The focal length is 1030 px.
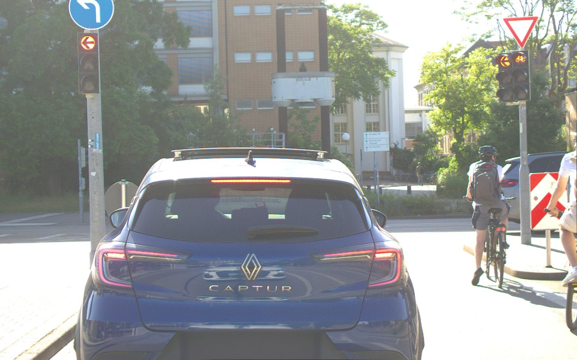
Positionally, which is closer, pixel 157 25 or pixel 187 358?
pixel 187 358

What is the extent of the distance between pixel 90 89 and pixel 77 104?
5.97ft

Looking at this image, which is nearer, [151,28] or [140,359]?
[140,359]

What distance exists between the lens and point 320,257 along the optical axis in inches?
194

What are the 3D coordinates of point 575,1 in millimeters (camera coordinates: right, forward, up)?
(18501, 65844, 11113)

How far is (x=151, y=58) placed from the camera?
2155 inches

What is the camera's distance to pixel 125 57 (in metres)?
54.0

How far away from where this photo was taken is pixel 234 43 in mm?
79440

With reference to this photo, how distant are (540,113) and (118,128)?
83.6 feet

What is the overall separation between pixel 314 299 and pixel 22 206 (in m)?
48.9

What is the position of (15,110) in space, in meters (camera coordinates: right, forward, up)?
(-13.19, 50.03, 3.20)

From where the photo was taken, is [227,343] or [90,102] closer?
[227,343]

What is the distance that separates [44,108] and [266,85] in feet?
99.7

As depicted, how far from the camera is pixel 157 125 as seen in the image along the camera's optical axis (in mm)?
55009

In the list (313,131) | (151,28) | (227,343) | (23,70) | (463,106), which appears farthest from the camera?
(463,106)

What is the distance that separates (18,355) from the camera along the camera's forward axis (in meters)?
7.61

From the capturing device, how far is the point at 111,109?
52.5m

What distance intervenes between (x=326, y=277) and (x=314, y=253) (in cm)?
13

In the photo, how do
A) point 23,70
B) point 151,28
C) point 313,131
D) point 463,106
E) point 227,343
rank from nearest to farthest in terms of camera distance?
1. point 227,343
2. point 23,70
3. point 151,28
4. point 313,131
5. point 463,106

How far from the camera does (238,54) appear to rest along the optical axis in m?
79.5

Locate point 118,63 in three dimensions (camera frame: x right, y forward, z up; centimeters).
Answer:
(-890, 5441, 594)

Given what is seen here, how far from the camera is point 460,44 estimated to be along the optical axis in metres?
72.0

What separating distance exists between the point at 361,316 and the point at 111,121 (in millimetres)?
48742
